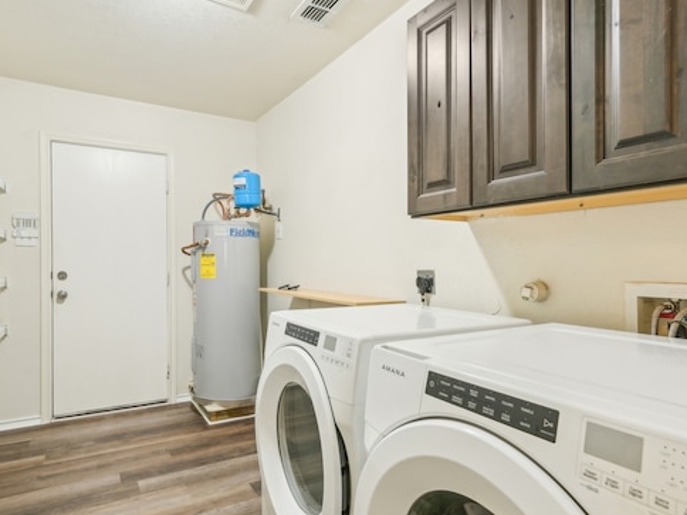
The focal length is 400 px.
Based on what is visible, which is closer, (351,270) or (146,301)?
(351,270)

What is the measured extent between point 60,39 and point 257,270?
193 cm

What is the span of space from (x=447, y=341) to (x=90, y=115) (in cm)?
318

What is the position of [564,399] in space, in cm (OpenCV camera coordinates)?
(31, 20, 60)

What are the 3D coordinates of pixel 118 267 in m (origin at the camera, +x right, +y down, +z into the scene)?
(-1.79, 0.08, 3.02)

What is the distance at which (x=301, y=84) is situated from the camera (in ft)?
9.64

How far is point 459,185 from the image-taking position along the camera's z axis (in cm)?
134

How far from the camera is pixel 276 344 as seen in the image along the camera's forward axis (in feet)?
4.68

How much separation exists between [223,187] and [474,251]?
8.17 feet

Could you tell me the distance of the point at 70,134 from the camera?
2.81m

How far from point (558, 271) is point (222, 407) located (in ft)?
8.02

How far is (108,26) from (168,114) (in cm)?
121

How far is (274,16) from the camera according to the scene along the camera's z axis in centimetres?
204

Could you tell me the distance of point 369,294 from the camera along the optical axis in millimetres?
2305

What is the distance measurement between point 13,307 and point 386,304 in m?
2.63

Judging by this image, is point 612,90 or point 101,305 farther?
point 101,305

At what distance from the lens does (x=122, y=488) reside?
6.63 feet

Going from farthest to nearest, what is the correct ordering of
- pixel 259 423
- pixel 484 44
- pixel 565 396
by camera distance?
1. pixel 259 423
2. pixel 484 44
3. pixel 565 396

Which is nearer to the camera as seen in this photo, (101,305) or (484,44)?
(484,44)

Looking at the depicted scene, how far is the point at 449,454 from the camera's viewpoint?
683 millimetres

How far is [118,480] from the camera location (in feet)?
6.87

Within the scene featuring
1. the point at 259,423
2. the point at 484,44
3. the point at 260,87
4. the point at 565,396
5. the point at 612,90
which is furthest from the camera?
the point at 260,87

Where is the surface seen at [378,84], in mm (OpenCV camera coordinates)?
(187, -967, 2204)
